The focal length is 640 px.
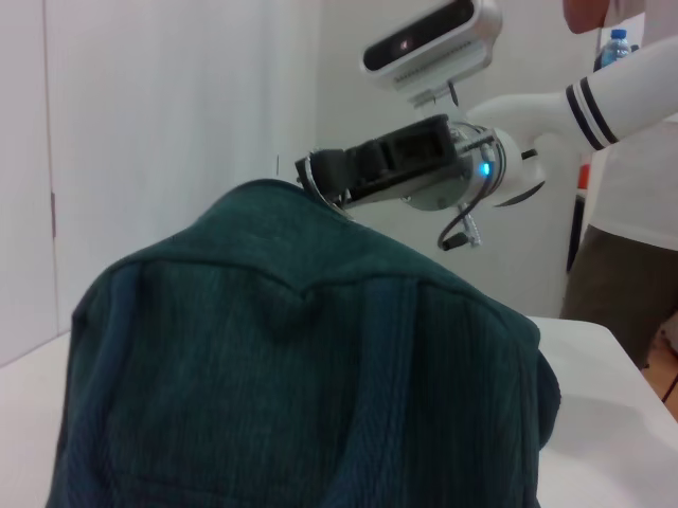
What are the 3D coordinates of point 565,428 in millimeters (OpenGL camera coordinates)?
(189, -139, -528)

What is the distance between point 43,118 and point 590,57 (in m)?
1.336

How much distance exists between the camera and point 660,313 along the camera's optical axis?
98.2 cm

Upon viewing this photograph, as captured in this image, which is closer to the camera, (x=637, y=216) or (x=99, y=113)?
(x=99, y=113)

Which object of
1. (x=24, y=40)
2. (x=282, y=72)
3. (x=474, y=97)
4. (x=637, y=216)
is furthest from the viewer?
(x=474, y=97)

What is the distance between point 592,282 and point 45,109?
81.9 centimetres

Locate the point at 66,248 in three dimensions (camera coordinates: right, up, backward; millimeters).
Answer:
(-263, 9, -643)

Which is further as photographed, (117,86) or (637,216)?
(637,216)

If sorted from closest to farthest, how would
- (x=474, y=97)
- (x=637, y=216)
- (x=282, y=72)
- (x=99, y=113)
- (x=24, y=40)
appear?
(x=24, y=40) < (x=99, y=113) < (x=637, y=216) < (x=282, y=72) < (x=474, y=97)

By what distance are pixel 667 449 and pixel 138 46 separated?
25.64 inches

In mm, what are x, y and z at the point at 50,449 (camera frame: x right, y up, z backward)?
(-199, -137, -461)

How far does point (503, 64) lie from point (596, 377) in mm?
1100

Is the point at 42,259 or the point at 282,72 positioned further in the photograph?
the point at 282,72

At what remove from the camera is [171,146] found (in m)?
0.834

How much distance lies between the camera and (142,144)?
0.762m

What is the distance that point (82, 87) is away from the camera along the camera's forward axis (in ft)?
2.082

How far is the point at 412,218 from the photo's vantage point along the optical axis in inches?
65.61

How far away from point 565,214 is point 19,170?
1365 millimetres

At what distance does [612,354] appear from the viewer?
70.2cm

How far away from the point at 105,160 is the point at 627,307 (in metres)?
0.777

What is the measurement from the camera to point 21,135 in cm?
55.8

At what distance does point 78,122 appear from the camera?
63.6cm

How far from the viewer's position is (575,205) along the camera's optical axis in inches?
64.88
